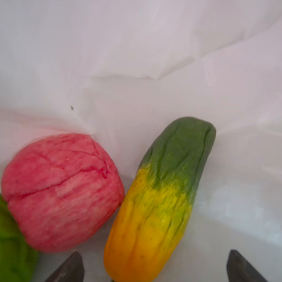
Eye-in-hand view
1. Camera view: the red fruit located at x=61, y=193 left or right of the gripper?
left
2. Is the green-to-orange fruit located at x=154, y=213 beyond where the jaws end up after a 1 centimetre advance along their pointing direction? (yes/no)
yes
